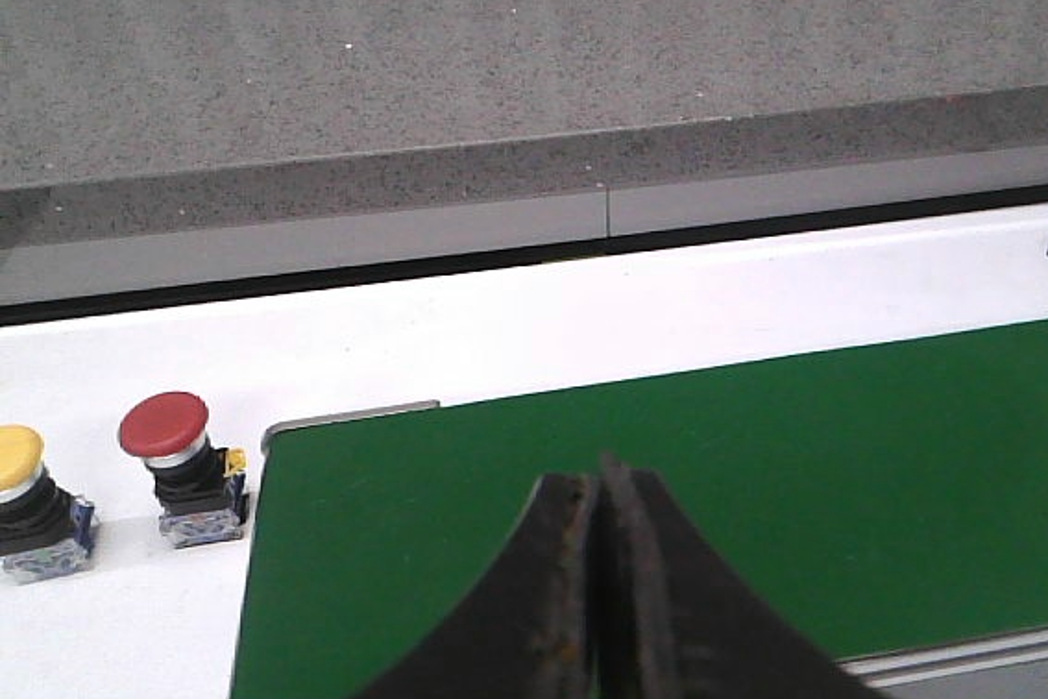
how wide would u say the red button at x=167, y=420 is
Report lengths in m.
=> ~0.038 m
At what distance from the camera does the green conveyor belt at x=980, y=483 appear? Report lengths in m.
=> ~0.369 m
